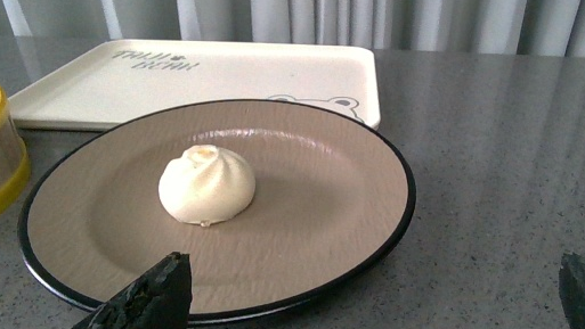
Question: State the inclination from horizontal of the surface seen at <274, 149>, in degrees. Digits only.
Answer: 26

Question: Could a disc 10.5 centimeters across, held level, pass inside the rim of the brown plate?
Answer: Yes

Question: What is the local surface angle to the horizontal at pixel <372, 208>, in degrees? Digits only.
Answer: 25

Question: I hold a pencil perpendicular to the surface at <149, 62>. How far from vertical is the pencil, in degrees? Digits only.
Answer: 1

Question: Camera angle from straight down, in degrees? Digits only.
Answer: 60

